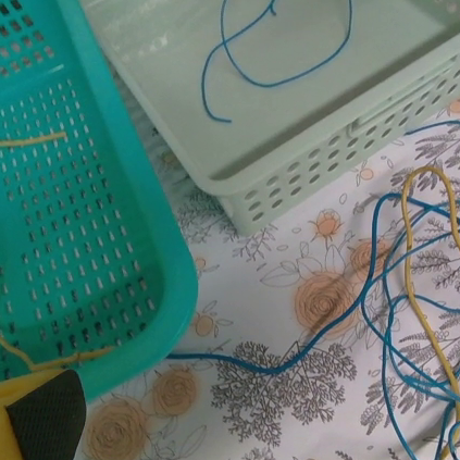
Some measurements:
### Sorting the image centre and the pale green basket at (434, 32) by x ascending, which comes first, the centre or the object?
the centre

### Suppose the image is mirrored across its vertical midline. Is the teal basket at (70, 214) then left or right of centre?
right

